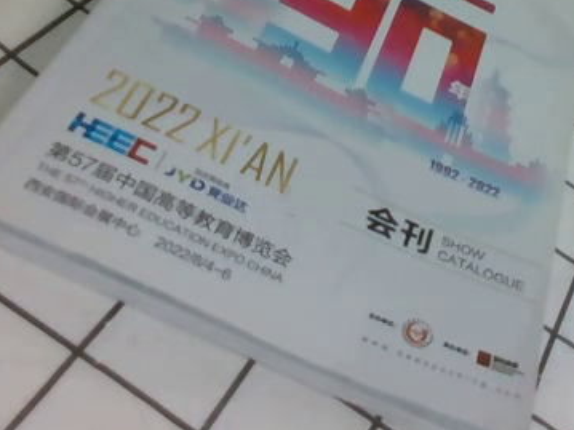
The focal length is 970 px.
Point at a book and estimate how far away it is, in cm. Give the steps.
Location: (296, 141)
Edges: (93, 11), (555, 227)
Apparent span = sqrt((555 - 93)^2 + (227 - 11)^2) = 510 px
Actual span: about 21.3 cm
Distance = focal length * actual span / apparent span = 970 * 21.3 / 510 = 40.5 cm
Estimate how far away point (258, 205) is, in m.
0.367
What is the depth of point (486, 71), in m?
0.471
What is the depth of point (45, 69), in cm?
36.9
